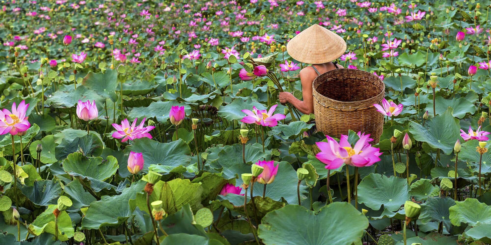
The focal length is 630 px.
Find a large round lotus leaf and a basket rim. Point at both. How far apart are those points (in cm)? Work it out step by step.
Large round lotus leaf: at (438, 131), depth ≈ 374.2 cm
Basket rim: at (347, 102), depth ≈ 372.1 cm
Gap in the image plane ≈ 57.4 cm
Depth gap = 374.2 - 372.1 = 2.1 cm
Total distance = √(gap in the image plane² + depth gap²) = √(57.4² + 2.1²) = 57.4 cm
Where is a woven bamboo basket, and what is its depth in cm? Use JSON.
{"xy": [348, 103], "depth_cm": 372.4}
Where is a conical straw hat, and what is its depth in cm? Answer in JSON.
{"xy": [316, 45], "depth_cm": 406.0}
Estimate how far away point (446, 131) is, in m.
3.709
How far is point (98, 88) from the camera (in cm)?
491.8
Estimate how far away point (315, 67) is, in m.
4.157
